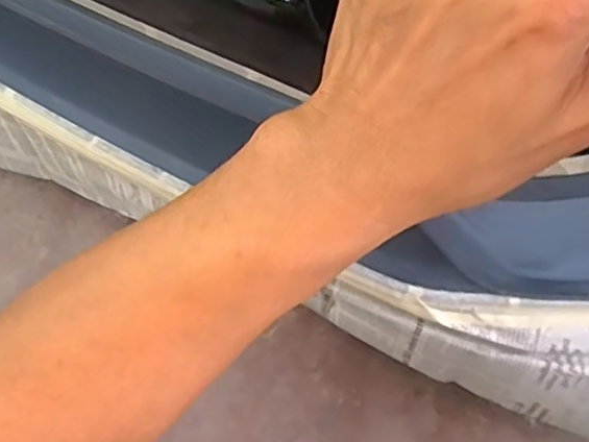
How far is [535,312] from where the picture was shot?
548 millimetres

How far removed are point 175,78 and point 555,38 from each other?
33.0cm

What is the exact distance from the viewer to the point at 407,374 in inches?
28.33

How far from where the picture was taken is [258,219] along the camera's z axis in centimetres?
22.3

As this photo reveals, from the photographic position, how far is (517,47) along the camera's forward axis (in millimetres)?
189

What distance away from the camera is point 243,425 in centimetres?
68.6

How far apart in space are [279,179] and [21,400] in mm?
119

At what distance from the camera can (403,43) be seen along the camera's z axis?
205mm

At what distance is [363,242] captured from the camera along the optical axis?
8.91 inches

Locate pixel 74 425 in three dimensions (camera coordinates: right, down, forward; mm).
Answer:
(-80, 75, 227)

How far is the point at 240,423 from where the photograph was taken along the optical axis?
2.255 ft

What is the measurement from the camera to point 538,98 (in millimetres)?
197

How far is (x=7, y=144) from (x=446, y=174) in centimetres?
57.2

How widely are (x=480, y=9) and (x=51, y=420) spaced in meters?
0.192

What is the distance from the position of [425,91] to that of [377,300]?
1.251 ft

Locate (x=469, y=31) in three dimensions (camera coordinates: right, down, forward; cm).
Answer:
(4.8, -5.2, 19.3)

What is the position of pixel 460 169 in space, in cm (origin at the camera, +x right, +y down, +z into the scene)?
(5.1, -1.5, 21.2)

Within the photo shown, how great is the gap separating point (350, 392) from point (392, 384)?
0.048 meters

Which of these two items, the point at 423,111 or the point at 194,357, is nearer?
the point at 423,111
